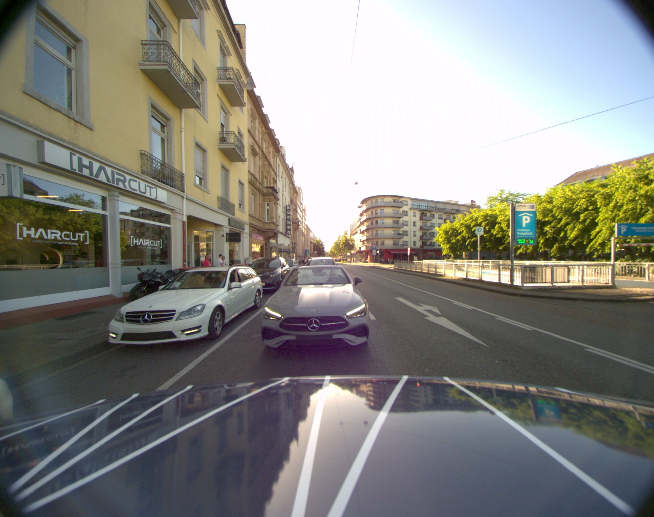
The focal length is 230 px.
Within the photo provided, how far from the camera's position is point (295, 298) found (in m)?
4.35

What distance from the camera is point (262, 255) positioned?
2428 cm

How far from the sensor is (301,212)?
64.0 metres

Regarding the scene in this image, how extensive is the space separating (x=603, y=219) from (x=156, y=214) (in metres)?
26.3

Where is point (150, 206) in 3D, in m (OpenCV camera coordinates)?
(-6.97, -2.12, 9.01)

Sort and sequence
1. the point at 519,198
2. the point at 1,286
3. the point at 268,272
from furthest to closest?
the point at 519,198 → the point at 268,272 → the point at 1,286

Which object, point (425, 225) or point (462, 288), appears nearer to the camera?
point (462, 288)

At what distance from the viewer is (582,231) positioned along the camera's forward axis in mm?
18120

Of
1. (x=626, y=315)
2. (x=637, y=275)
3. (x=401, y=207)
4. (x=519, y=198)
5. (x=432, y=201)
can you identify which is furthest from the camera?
(x=432, y=201)

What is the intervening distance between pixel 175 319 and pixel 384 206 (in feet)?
204

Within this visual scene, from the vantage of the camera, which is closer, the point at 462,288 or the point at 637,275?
the point at 462,288

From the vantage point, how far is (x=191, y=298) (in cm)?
483

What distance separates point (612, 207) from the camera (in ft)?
48.2

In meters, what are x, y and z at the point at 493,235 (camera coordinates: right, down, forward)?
(19.81, -3.12, 27.60)

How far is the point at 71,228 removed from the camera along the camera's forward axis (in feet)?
35.2

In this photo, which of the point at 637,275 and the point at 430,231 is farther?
the point at 430,231

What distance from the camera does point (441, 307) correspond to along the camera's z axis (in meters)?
7.51

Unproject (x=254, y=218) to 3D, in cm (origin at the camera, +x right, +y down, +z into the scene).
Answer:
(-677, -386, 2103)

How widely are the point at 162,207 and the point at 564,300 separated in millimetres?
15864

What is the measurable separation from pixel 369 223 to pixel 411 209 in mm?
12453

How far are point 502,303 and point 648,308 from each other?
384cm

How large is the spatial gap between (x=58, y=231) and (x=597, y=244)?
3104 centimetres

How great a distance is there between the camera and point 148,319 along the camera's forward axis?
3.89 meters
